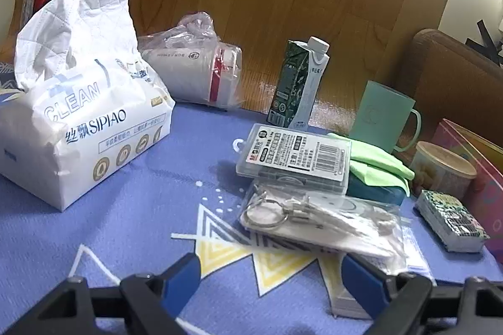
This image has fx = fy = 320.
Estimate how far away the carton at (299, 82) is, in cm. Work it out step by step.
Real span ≈ 5.3 cm
Edge pixels: (279, 77), (317, 88)
Span in pixels = √((317 − 279)² + (88 − 77)²) = 40 px
Distance from the camera = focal length × real span ÷ span in pixels = 320 × 5.3 ÷ 40 = 42.4 cm
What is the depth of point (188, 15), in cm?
41.4
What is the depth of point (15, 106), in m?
0.133
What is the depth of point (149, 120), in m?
0.226
